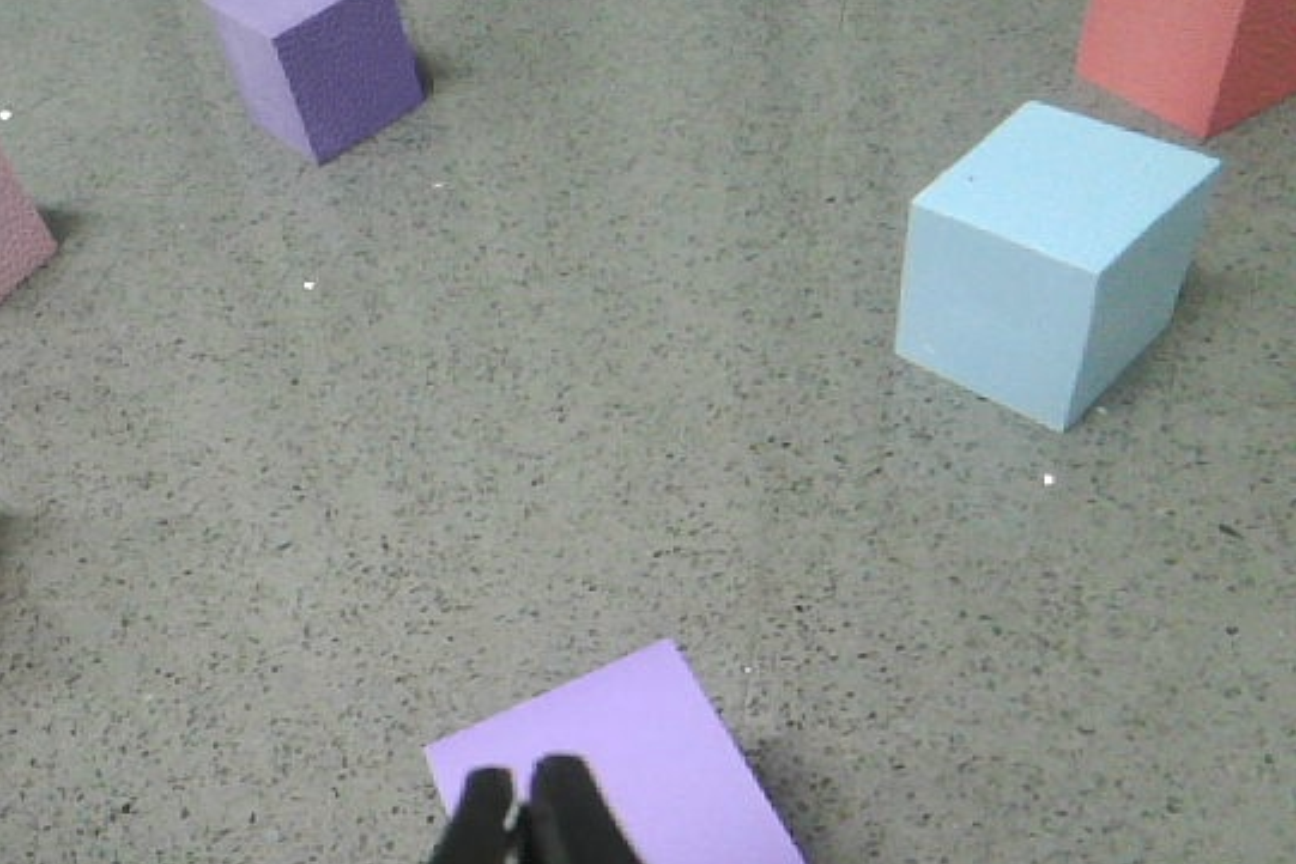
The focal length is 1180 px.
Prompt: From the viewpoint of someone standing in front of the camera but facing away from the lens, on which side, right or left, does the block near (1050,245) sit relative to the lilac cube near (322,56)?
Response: right

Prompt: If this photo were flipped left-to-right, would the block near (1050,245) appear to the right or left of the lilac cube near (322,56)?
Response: left

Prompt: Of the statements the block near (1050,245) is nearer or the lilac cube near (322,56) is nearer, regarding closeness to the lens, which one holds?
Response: the block is nearer

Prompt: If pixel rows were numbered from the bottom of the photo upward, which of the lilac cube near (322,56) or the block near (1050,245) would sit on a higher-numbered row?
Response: the lilac cube

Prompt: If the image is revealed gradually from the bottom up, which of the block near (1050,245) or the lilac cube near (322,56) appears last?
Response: the lilac cube

